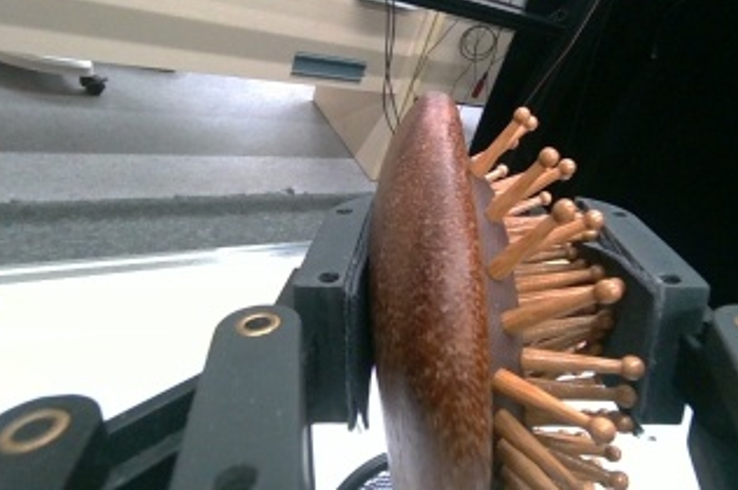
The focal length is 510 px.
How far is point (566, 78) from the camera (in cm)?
131.7
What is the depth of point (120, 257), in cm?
110.7
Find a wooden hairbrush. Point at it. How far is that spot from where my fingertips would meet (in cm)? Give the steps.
Where the fingertips would meet: at (469, 243), depth ≈ 11.4 cm
Wooden hairbrush: at (433, 316), depth ≈ 7.4 cm
Forward = object depth − fingertip depth = 7.4 − 11.4 = -4.0 cm
Right of the fingertips ≈ -0.9 cm
Down from the fingertips ≈ 0.8 cm
Total distance = √(forward² + right² + down²) = √((-4.0)² + (-0.9)² + 0.8²) = 4.2 cm
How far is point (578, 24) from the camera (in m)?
1.24
